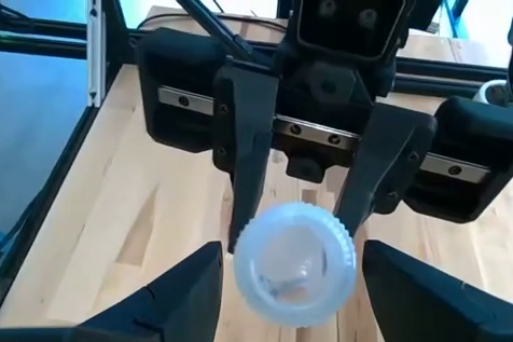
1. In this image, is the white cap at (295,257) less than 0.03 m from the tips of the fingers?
yes
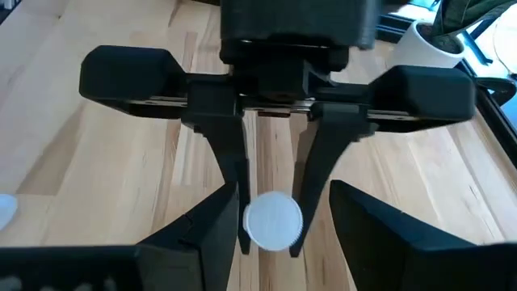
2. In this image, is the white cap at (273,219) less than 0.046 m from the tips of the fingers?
yes
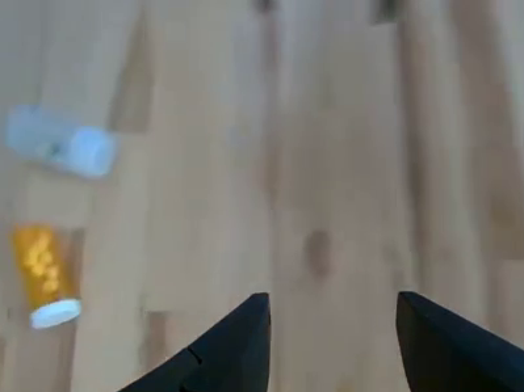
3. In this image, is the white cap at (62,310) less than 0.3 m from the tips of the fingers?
yes
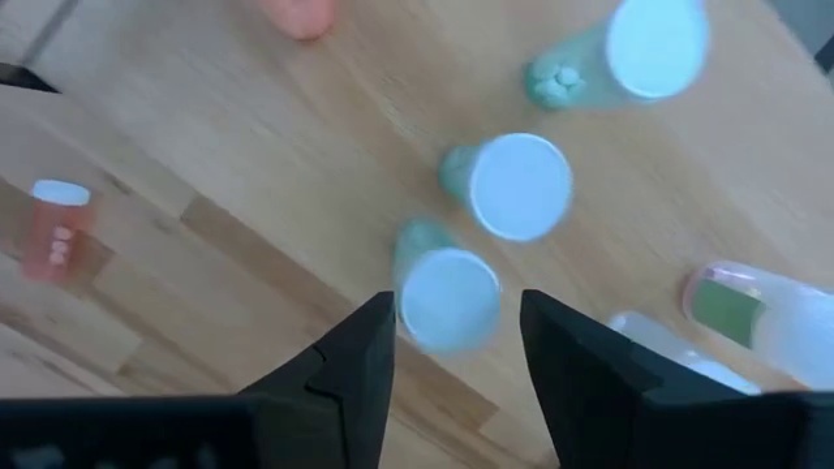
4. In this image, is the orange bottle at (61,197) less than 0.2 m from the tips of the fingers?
no
